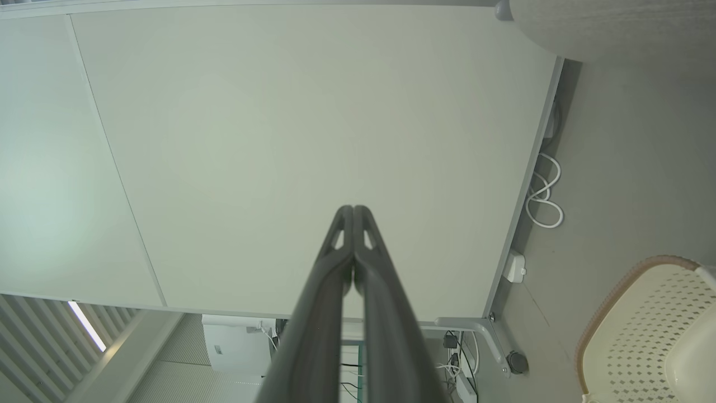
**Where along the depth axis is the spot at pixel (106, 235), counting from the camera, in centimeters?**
About 88.4 cm from the camera.

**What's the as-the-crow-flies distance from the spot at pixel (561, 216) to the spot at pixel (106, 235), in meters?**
Looks like 1.389 m.

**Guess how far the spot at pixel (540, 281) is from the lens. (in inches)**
31.3 in, roughly.

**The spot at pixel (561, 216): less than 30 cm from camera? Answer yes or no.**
No

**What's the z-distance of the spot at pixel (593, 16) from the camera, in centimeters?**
Approximately 21.0 cm.

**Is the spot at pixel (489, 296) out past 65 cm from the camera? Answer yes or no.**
Yes

